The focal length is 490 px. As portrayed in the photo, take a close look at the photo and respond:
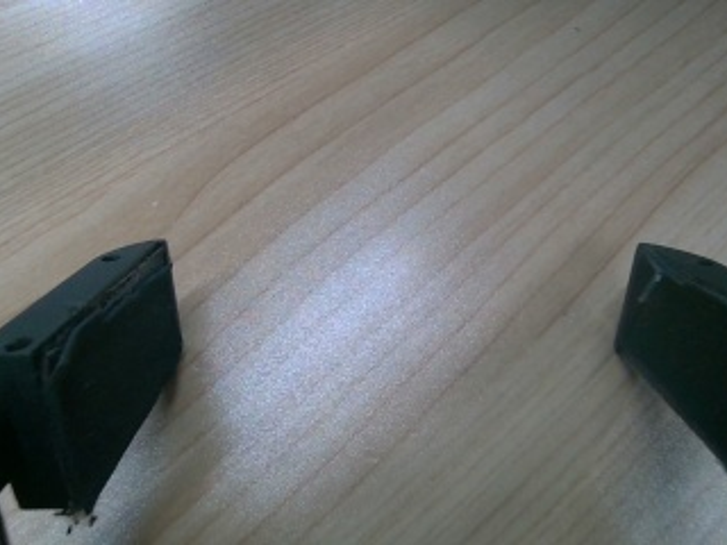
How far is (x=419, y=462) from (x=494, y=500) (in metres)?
0.015

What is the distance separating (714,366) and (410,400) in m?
0.051

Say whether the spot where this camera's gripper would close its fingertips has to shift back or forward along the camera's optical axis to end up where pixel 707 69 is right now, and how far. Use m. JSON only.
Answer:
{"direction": "forward", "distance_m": 0.021}

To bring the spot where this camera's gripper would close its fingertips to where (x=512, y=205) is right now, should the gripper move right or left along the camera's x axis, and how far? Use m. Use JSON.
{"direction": "right", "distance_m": 0.024}

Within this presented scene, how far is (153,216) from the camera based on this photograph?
11.2cm

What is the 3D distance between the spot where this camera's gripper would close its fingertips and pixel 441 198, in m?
0.021

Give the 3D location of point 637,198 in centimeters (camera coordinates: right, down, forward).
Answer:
(6.5, -1.8, 11.6)

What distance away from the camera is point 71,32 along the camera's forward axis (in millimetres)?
134

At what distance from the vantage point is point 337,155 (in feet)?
0.390

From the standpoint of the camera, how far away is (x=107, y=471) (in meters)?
0.069

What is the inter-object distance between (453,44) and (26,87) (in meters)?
0.112

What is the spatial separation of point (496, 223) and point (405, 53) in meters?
0.056

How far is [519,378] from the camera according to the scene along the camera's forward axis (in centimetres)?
9.8

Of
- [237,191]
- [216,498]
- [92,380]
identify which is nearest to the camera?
[92,380]

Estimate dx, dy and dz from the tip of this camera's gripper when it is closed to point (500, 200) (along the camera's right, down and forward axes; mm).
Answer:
(21, -19, 3)

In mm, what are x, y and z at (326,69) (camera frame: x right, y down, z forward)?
(-10, -54, 130)

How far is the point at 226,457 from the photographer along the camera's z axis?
91mm

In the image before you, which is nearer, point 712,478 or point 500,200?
point 712,478

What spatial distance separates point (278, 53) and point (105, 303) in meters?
0.089

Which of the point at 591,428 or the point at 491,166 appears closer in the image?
the point at 591,428

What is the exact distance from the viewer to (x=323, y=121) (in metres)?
0.123

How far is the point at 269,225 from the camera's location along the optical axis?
0.365 feet

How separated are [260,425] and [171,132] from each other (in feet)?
0.243

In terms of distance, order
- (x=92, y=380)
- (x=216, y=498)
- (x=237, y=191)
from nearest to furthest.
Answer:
1. (x=92, y=380)
2. (x=216, y=498)
3. (x=237, y=191)

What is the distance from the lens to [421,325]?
102 millimetres

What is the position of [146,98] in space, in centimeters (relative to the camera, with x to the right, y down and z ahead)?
(-5.5, -4.4, 12.5)
